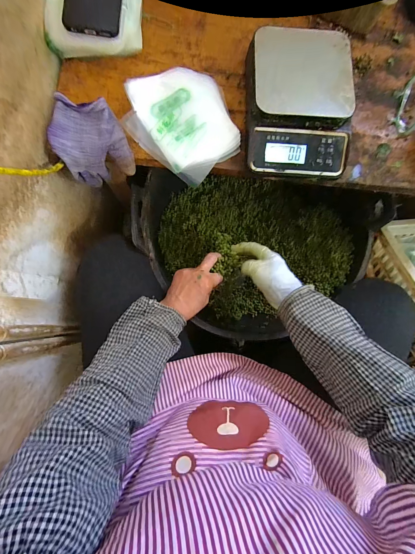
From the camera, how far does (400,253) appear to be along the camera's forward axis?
1.635ft

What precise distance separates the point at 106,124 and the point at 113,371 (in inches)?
13.94

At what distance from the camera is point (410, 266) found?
48.2 cm

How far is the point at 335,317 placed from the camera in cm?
35.5

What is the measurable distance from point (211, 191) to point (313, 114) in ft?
1.010

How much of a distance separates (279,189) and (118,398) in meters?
0.600

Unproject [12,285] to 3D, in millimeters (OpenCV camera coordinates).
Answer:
(-267, 12, 359)

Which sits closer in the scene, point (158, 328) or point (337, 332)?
point (337, 332)

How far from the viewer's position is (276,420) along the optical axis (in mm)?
343

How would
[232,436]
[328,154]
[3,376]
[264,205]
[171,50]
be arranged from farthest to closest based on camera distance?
[264,205] > [171,50] > [328,154] > [3,376] > [232,436]

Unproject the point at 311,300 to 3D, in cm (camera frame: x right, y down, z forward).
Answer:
(14.5, 3.3, 36.4)

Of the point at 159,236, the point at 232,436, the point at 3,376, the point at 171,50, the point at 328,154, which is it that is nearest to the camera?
the point at 232,436

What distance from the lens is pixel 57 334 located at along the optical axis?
0.450 meters

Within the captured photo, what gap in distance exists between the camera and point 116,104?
0.412m

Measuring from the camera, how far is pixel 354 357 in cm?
31.8

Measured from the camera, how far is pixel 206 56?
0.437 m

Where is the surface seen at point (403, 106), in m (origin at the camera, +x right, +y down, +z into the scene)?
(0.328, -0.284, 0.438)

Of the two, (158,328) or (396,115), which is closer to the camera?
(158,328)

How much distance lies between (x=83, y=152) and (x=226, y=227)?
0.338 m

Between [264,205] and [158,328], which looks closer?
[158,328]

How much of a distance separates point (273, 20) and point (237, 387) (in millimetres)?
629

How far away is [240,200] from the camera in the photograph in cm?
65.9

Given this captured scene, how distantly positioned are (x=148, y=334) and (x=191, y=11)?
1.816 feet
